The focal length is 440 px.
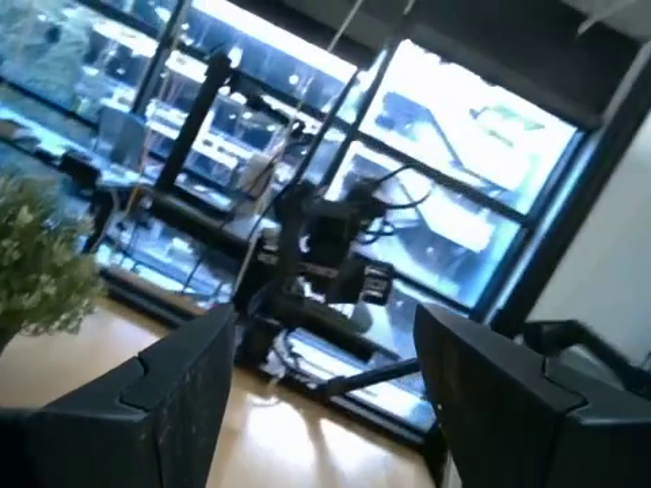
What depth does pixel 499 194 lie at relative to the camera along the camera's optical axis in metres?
3.420

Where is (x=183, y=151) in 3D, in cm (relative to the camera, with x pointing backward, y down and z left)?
(-114.7, -24.8, 38.0)

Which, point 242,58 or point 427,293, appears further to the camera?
point 427,293

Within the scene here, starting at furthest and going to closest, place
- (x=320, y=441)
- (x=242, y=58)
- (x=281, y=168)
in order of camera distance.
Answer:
(x=242, y=58) → (x=281, y=168) → (x=320, y=441)

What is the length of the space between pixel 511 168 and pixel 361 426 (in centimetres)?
304.6

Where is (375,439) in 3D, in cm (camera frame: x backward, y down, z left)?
(-75.6, 33.6, -8.3)

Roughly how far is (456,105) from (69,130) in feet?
9.147

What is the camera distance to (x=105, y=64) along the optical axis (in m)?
2.984

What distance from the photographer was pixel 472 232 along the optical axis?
3.513m

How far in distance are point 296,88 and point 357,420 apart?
8.995 ft

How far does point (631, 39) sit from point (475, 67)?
967 mm

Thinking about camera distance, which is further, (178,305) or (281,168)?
(281,168)

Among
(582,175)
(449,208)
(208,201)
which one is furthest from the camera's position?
(449,208)

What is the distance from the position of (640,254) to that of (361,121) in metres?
1.941

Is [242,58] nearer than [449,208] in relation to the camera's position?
Yes

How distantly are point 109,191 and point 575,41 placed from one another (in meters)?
2.974

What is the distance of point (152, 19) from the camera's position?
299.0cm

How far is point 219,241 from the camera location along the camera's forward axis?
1.059 m

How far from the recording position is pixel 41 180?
0.403 metres

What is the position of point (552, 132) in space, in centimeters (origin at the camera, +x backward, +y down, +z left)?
(-333.0, -81.3, -164.2)

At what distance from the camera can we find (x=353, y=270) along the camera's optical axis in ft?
1.774

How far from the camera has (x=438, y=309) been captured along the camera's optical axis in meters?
0.111

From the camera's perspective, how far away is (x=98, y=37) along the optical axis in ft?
9.673
